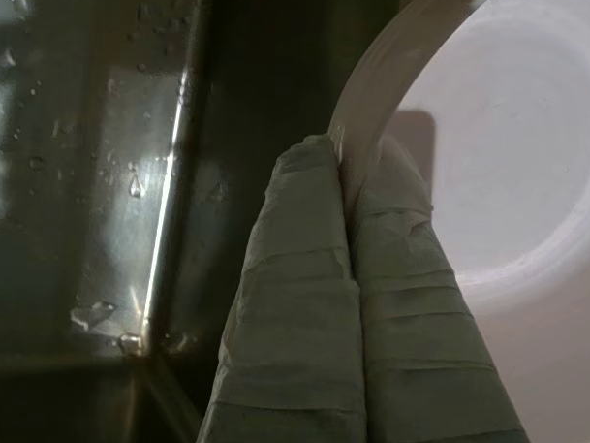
Give me the range from the camera to the surface at [337, 13]. I need it in mm. Answer in JSON. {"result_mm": 305}
Give me the range from the camera to the surface at [165, 194]. I need it in mm. Answer in JSON. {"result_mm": 452}
Give me the range from the camera to the sink floor seen at [42, 88]. I need it in mm. Answer in JSON. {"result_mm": 402}
Give me the range from the camera to the surface at [49, 368]. I need it in mm. Answer in JSON. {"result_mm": 441}
Give me the range from the camera to the surface at [140, 427]. I need it in mm. Answer in JSON. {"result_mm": 432}
Give me the range from the camera to the surface at [105, 116]. I need it in mm. Answer in JSON. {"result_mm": 423}
